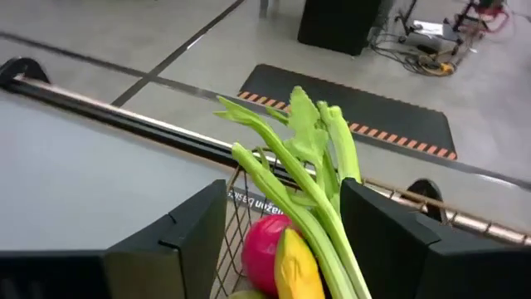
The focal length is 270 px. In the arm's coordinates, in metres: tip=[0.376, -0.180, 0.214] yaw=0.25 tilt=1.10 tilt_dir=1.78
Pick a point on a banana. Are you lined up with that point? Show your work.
Banana: at (296, 266)
Spot straight below the gripper: below the picture
Offset right in the picture ≈ 0.019 m
Offset up in the picture ≈ 0.006 m
Picture right, in the arm's axes = (cos(yaw), sin(yaw)) = (cos(0.25), sin(0.25)) = (0.969, 0.247)
Picture up, in the arm's axes = (-sin(yaw), cos(yaw)) = (-0.247, 0.969)
Move = offset right × picture right + offset up × picture up = 0.019 × (0.969, 0.247) + 0.006 × (-0.247, 0.969) = (0.017, 0.011) m
New position = tip + move = (0.376, -0.180) + (0.017, 0.011) = (0.393, -0.169) m
Length of the move = √(0.017² + 0.011²) = 0.02025 m
Lined up (within 0.02 m)? 0.02025 ≥ 0.02, so no
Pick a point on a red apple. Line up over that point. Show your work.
Red apple: at (265, 244)
Spot straight below the gripper: below the picture
Offset right in the picture ≈ 0.001 m
Offset up in the picture ≈ 0.046 m
Picture right, in the arm's axes = (cos(yaw), sin(yaw)) = (cos(0.25), sin(0.25)) = (0.969, 0.247)
Picture up, in the arm's axes = (-sin(yaw), cos(yaw)) = (-0.247, 0.969)
Move = offset right × picture right + offset up × picture up = 0.001 × (0.969, 0.247) + 0.046 × (-0.247, 0.969) = (-0.010, 0.045) m
New position = tip + move = (0.376, -0.180) + (-0.010, 0.045) = (0.366, -0.135) m
Length of the move = √((-0.010)² + 0.045²) = 0.046 m
Lined up before the move (within 0.02 m)? 0.046 ≥ 0.02, so no
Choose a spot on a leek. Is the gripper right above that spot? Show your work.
Leek: at (311, 158)
Spot straight below the gripper: below the picture
Offset right in the picture ≈ 0.035 m
Offset up in the picture ≈ 0.087 m
Picture right, in the arm's axes = (cos(yaw), sin(yaw)) = (cos(0.25), sin(0.25)) = (0.969, 0.247)
Picture up, in the arm's axes = (-sin(yaw), cos(yaw)) = (-0.247, 0.969)
Move = offset right × picture right + offset up × picture up = 0.035 × (0.969, 0.247) + 0.087 × (-0.247, 0.969) = (0.012, 0.093) m
New position = tip + move = (0.376, -0.180) + (0.012, 0.093) = (0.388, -0.087) m
Length of the move = √(0.012² + 0.093²) = 0.094 m
Lined up (within 0.02 m)? 0.094 ≥ 0.02, so no
